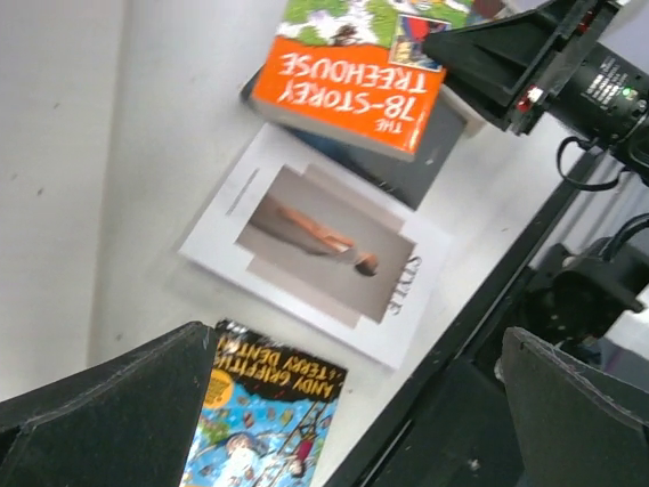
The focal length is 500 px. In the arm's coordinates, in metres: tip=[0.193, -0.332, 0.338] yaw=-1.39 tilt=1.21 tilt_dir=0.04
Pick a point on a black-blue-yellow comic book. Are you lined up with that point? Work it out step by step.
Black-blue-yellow comic book: at (276, 387)
Where the gripper would land if it went straight down: (239, 396)
Offset right in the image ≈ 0.031 m
Offset up in the image ≈ 0.010 m
Image right, in the arm's axes = (cos(yaw), sin(yaw)) = (cos(-1.39), sin(-1.39)) = (0.180, -0.984)
Image up, in the arm's axes = (-sin(yaw), cos(yaw)) = (0.984, 0.180)
Move = offset right × image right + offset up × image up = 0.031 × (0.180, -0.984) + 0.010 × (0.984, 0.180) = (0.015, -0.029) m
New position = tip + move = (0.193, -0.332) + (0.015, -0.029) = (0.208, -0.361) m
Length of the move = √(0.015² + (-0.029)²) = 0.033 m
Lined up (within 0.02 m)? 0.033 ≥ 0.02, so no
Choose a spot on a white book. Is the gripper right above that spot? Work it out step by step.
White book: at (306, 236)
Where the gripper would land if it went straight down: (239, 396)
Offset right in the image ≈ 0.044 m
Offset up in the image ≈ 0.144 m
Image right, in the arm's axes = (cos(yaw), sin(yaw)) = (cos(-1.39), sin(-1.39)) = (0.180, -0.984)
Image up, in the arm's axes = (-sin(yaw), cos(yaw)) = (0.984, 0.180)
Move = offset right × image right + offset up × image up = 0.044 × (0.180, -0.984) + 0.144 × (0.984, 0.180) = (0.150, -0.017) m
New position = tip + move = (0.193, -0.332) + (0.150, -0.017) = (0.343, -0.349) m
Length of the move = √(0.150² + (-0.017)²) = 0.151 m
Lined up (within 0.02 m)? 0.151 ≥ 0.02, so no
